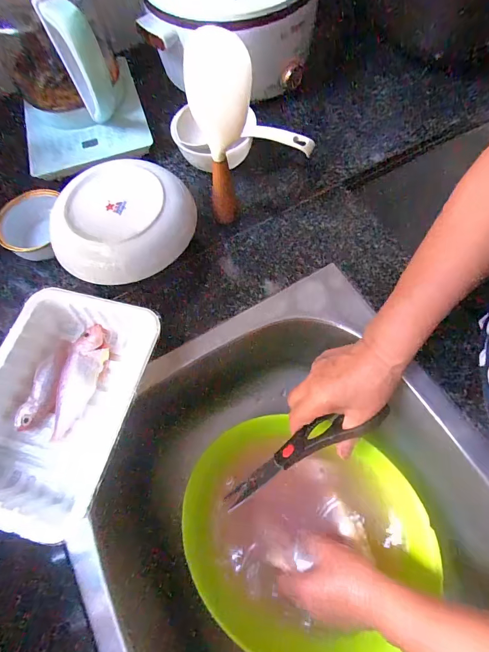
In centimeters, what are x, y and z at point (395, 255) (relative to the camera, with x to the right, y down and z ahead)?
(19.6, -9.1, 44.7)

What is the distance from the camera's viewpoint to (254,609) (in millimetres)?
390

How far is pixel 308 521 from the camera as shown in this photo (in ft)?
1.43

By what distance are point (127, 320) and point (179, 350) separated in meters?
0.07

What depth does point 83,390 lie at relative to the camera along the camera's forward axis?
0.39m

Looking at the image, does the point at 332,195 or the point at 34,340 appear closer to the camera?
the point at 34,340

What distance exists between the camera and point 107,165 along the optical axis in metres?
0.42

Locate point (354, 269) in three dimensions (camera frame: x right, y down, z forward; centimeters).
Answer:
(14.1, -7.3, 44.5)

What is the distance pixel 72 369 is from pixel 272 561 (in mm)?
330

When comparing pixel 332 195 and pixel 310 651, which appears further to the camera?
pixel 332 195

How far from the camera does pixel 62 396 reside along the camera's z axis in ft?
1.25

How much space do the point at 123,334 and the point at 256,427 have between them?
0.21 m

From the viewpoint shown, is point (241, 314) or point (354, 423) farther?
point (241, 314)

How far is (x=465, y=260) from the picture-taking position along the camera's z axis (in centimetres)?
29.3

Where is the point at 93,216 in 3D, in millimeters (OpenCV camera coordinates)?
(-170, -123, 389)

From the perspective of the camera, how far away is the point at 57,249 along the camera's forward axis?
1.304 ft

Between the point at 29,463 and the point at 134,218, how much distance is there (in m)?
0.29

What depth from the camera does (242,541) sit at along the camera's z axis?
1.413 ft

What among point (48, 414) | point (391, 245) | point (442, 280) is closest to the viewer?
point (442, 280)

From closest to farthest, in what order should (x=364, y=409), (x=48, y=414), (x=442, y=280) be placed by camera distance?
(x=442, y=280) < (x=364, y=409) < (x=48, y=414)

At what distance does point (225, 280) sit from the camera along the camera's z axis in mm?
442

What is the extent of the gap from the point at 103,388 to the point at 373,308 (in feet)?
1.09

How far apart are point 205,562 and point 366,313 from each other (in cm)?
35.7
